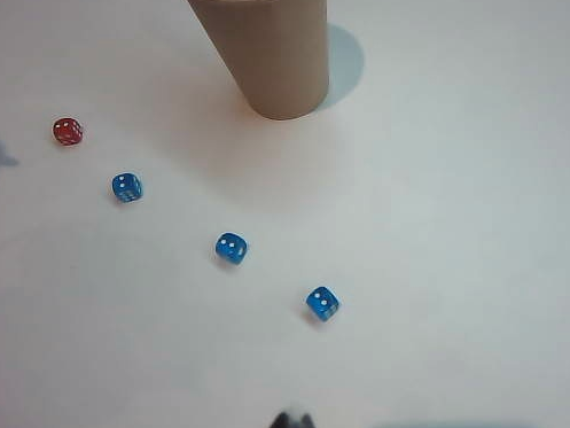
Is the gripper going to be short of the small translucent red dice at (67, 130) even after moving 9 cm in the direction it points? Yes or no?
yes
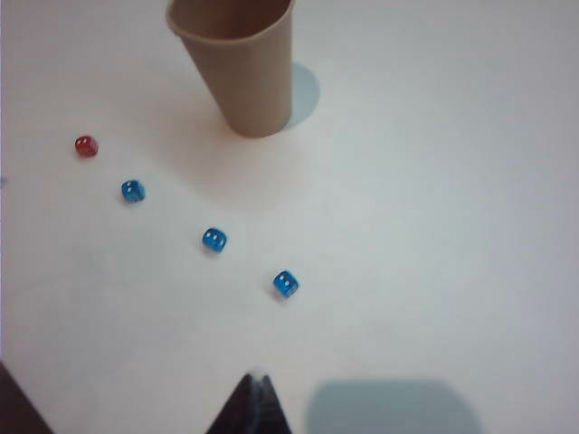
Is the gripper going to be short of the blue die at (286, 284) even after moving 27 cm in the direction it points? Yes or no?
no
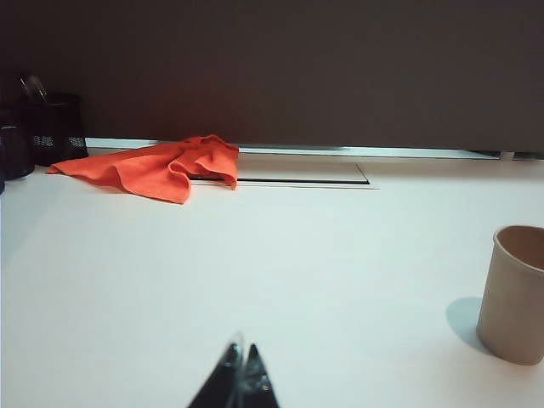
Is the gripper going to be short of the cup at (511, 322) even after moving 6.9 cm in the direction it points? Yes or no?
yes
